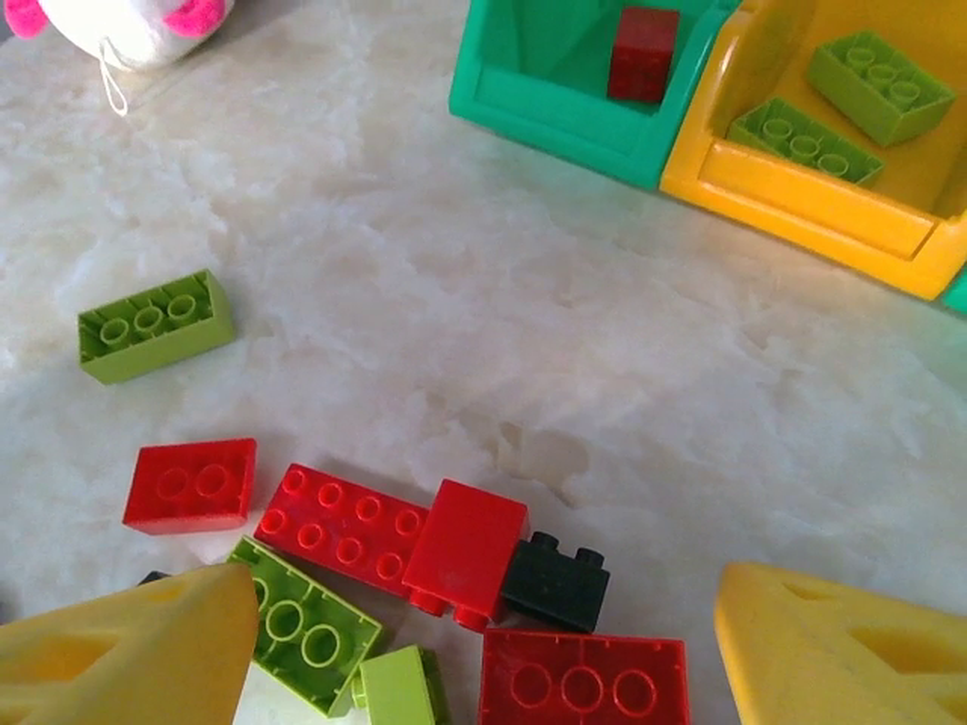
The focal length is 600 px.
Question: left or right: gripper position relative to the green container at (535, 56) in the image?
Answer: left

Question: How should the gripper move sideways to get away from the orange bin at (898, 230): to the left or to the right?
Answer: left

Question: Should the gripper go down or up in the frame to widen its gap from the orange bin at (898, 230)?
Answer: down

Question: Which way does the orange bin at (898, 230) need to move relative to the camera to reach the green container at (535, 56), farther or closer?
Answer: farther

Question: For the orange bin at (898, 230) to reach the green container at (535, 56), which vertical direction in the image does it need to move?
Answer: up

